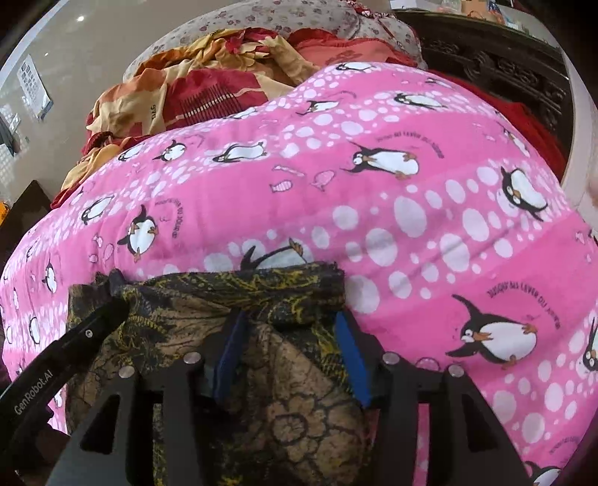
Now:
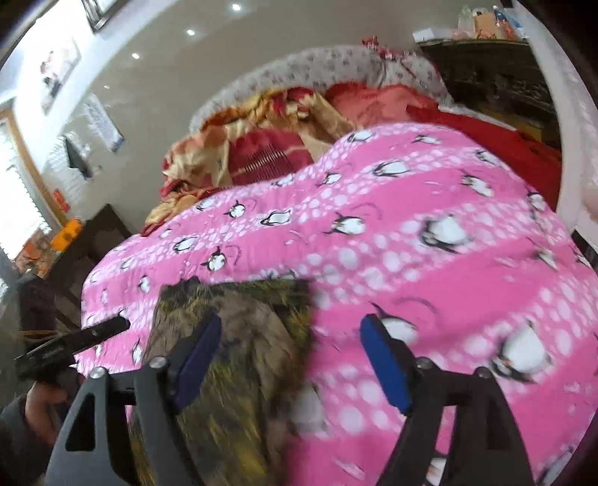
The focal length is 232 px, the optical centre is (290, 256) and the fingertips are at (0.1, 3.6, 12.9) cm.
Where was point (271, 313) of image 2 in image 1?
[273, 338]
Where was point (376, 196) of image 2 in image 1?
[417, 126]
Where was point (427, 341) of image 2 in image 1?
[540, 347]
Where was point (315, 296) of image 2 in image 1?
[349, 290]
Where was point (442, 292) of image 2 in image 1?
[541, 274]
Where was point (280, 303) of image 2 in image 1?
[288, 318]
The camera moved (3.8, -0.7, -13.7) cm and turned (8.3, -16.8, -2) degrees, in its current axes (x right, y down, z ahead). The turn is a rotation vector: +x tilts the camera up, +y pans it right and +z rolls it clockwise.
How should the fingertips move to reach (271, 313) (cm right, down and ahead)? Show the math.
In image 1: (273, 338)
Lens distortion: small
Corrected for the turn = (273, 338) rotated by (-8.3, 16.8, 2) degrees = (339, 381)
Parallax in x = 339 - 271 = 68 px
Pixels from centre = 339 - 290 = 49 px
Depth = (focal length * move right - pixels from centre * move ahead) / parallax = (232 * 3.8 - 49 * (-13.7)) / 68 = (881.6 - (-671.3)) / 68 = 1552.9 / 68 = 22.8 cm
Right of the camera: about -1.9 cm
Down from the camera: about 5.8 cm
Offset = (right, down, depth) - fingertips = (-1.9, 5.8, 22.8) - (0.1, 3.6, 12.9) = (-2.0, 2.2, 9.9) cm
Is that point where the fingertips would close? no
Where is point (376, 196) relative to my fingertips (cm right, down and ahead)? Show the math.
In image 1: (417, 126)
Lens distortion: too large to triangulate
Estimated depth: about 25.4 cm
Right of the camera: about 10.1 cm
Down from the camera: about -7.0 cm
Offset = (right, down, depth) - fingertips = (10.1, -7.0, 25.4) - (0.1, 3.6, 12.9) = (10.0, -10.6, 12.5) cm
Is that point where the fingertips would close? no
